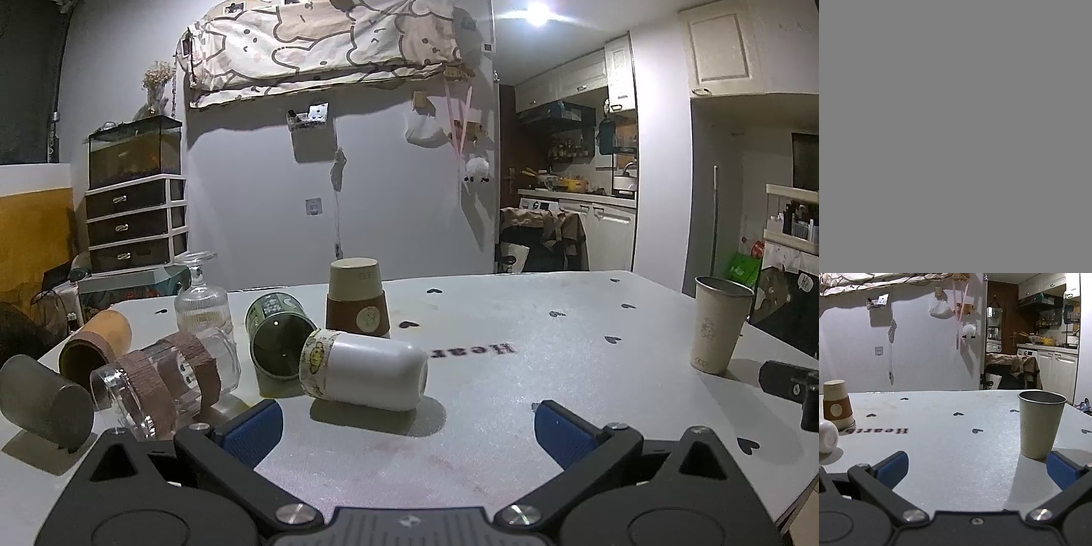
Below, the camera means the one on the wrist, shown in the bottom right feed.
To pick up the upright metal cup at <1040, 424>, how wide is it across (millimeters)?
approximately 66 mm
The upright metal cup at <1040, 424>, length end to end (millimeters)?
approximately 122 mm
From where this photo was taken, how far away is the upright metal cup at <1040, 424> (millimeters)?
approximately 330 mm
